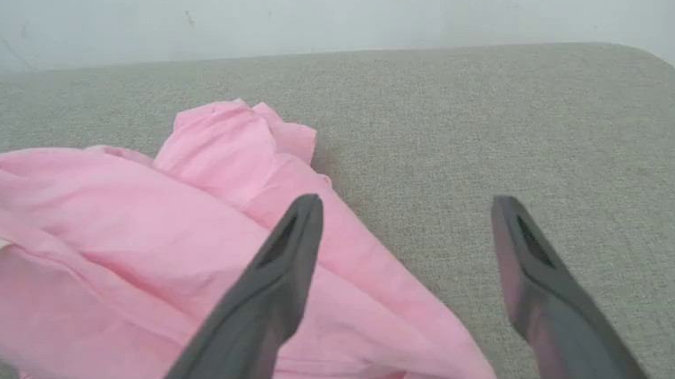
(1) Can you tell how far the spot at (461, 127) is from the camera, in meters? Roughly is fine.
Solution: 0.33 m.
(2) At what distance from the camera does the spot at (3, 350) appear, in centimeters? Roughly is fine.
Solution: 19 cm.
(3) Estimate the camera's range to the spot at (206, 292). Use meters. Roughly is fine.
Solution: 0.19 m.
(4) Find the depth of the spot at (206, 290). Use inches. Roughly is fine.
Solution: 8 in.
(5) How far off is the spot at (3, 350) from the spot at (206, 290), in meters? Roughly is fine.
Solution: 0.07 m.
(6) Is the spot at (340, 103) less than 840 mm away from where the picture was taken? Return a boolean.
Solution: True
